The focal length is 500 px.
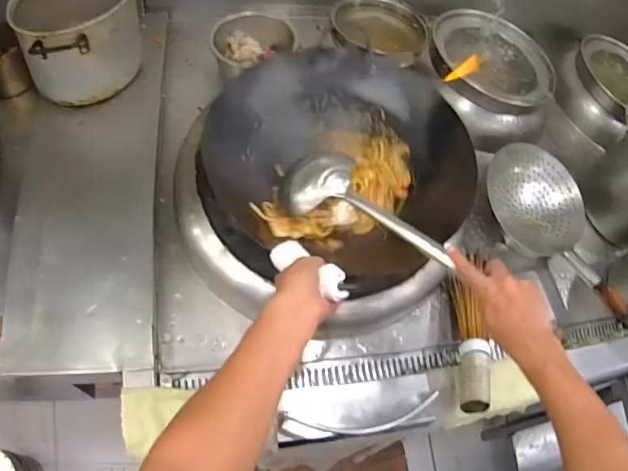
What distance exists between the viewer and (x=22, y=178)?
2.989 feet

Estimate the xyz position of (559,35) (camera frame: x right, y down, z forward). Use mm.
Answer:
(870, -716, 1515)

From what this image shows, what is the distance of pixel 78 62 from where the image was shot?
86.3 centimetres

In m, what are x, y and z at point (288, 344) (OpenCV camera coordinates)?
(-0.027, 0.113, 0.511)

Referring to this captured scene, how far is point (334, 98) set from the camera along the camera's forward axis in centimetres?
93.3

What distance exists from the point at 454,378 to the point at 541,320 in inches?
11.35

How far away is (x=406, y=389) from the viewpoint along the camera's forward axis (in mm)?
774

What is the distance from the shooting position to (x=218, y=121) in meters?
0.76

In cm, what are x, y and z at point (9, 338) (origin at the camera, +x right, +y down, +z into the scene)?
(-52.0, 17.1, 72.4)

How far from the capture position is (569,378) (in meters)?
0.47

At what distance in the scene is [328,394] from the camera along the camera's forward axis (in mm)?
820

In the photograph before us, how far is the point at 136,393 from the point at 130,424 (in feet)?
0.16

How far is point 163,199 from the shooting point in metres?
0.93

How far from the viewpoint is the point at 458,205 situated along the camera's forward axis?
0.78 m

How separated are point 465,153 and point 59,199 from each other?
0.75 metres

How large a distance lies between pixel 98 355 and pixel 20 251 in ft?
0.88
